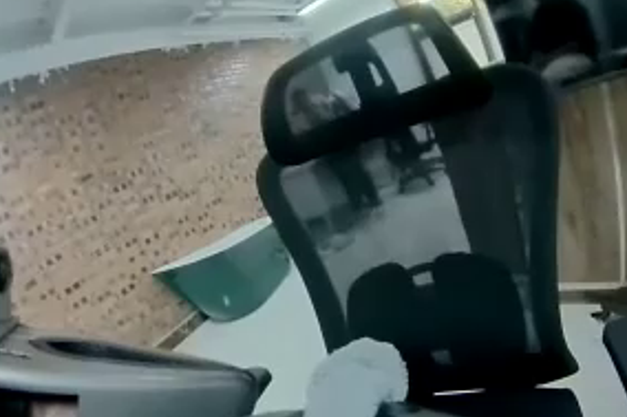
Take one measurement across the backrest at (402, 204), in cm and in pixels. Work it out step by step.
Physical span ≈ 47.0 cm
Edge pixels: (270, 214), (554, 193)
Span in pixels = √((554 - 270)² + (214 - 193)²) = 285 px
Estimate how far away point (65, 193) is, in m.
2.186
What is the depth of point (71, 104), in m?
2.227
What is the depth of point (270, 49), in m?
3.930
